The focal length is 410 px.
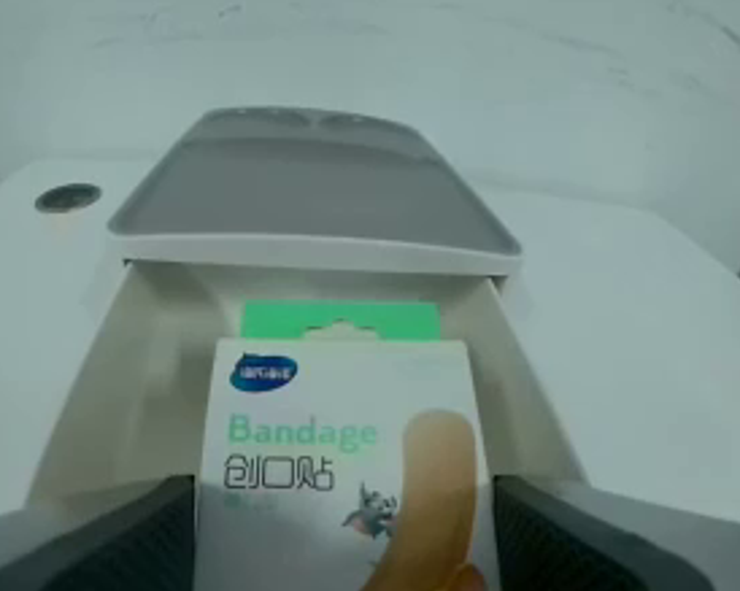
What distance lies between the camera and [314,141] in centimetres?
28.5

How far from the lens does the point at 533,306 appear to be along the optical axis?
0.31 m

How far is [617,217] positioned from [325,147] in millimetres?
440

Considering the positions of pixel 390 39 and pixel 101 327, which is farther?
pixel 390 39

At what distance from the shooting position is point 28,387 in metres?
0.18

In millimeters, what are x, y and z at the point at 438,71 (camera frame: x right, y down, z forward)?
(82, -262, 437)

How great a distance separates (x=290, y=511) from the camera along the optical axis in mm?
79

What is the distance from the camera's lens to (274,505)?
79 mm

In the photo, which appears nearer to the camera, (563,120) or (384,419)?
(384,419)

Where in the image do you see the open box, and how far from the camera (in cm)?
(106, 384), 13.3 cm

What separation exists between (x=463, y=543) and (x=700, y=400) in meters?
0.28

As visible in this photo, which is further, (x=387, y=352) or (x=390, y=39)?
(x=390, y=39)

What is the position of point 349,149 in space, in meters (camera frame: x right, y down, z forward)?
(-0.014, -0.104, 0.281)

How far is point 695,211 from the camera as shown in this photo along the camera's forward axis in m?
0.61

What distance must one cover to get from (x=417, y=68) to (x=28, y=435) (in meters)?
0.49

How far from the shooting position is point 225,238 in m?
0.16

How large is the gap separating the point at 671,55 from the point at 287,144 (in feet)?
1.83

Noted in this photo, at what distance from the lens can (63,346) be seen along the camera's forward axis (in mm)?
209
